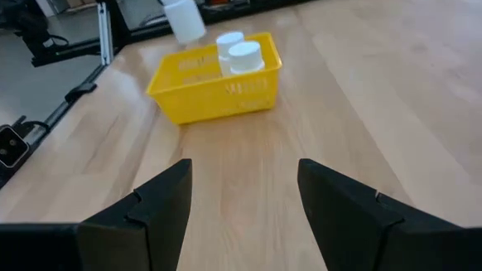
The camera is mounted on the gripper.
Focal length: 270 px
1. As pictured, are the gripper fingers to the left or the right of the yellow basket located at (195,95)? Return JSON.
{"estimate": "right"}
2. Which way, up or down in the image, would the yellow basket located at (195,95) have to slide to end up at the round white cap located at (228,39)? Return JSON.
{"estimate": "up"}
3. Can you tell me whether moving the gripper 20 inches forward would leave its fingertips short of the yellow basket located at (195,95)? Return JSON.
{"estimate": false}
